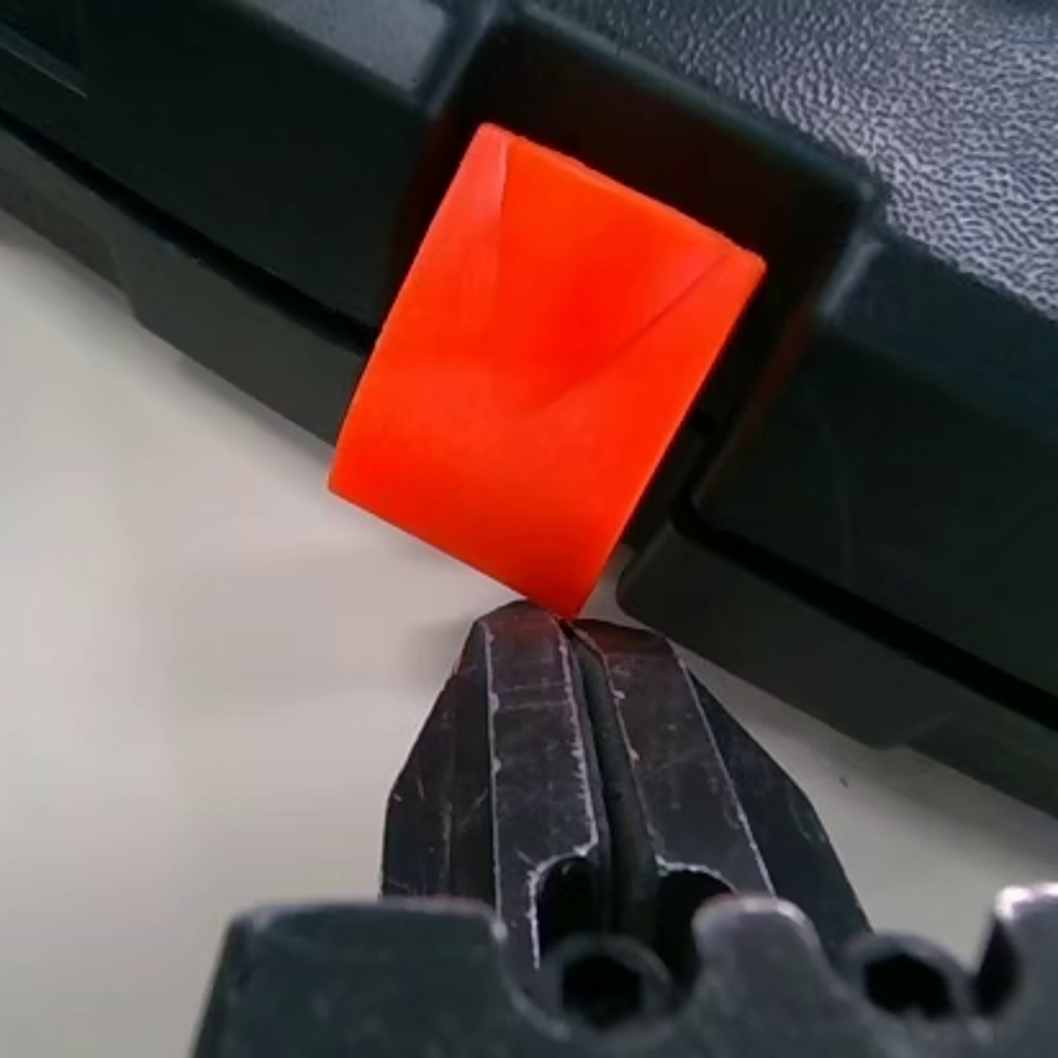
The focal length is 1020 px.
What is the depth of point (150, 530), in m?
0.13
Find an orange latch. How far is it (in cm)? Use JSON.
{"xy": [543, 358], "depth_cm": 7.9}
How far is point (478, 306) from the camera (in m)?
0.08
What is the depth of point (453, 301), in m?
0.08
